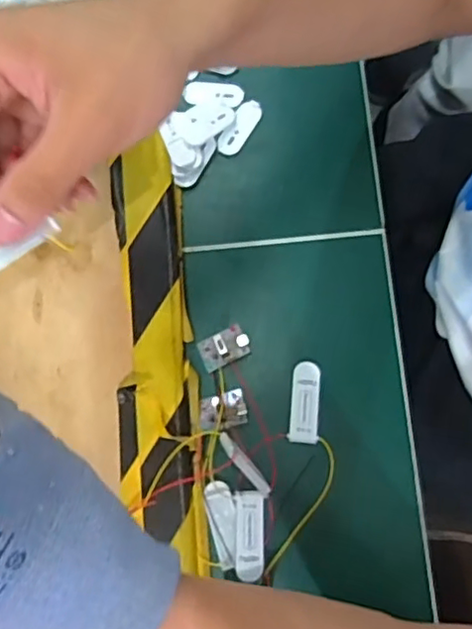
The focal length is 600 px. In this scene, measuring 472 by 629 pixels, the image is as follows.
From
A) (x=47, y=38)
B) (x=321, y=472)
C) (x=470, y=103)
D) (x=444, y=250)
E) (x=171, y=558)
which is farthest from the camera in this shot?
(x=470, y=103)

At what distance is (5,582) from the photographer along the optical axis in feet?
0.69

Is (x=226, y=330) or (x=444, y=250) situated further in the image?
(x=444, y=250)

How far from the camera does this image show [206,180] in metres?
0.48

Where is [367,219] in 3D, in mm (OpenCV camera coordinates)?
(105, -76, 469)

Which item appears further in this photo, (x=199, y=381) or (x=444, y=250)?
(x=444, y=250)

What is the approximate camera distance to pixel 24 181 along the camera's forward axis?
217 millimetres

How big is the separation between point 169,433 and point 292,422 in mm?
90

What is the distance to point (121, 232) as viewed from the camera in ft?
1.51

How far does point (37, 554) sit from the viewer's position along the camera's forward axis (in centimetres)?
21.3

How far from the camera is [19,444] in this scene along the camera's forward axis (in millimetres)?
233

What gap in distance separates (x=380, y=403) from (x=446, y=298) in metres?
0.13

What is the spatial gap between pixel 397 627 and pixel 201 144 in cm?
35.7

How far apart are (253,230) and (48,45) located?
0.27 meters

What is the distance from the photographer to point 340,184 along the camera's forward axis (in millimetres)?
481

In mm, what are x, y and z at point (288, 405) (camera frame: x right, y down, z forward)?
(39, 67, 452)

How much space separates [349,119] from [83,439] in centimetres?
32.7

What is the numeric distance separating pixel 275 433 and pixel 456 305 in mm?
199

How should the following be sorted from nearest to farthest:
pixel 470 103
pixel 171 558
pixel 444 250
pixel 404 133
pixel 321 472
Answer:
1. pixel 171 558
2. pixel 321 472
3. pixel 444 250
4. pixel 470 103
5. pixel 404 133

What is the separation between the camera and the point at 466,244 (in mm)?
516

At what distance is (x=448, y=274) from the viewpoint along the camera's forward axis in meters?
0.52

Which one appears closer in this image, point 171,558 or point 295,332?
point 171,558

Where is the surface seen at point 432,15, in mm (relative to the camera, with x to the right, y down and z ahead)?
(125, -189, 361)
